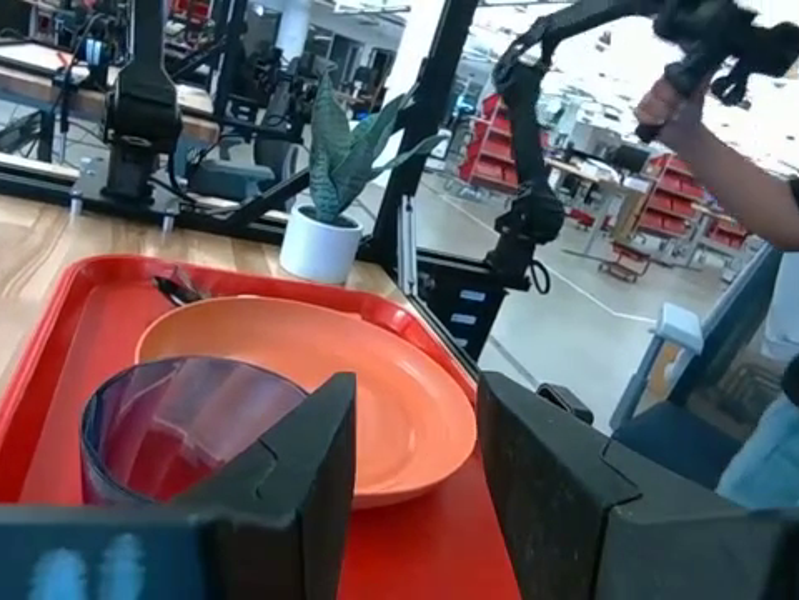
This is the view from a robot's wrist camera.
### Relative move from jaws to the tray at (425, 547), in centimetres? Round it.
2 to the right, then 19 down, then 16 forward

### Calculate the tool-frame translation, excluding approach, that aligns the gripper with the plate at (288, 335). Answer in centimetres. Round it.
9 to the left, then 14 down

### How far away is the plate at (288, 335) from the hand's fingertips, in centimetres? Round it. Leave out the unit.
40

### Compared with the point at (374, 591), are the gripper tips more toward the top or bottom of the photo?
top

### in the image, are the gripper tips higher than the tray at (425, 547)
yes

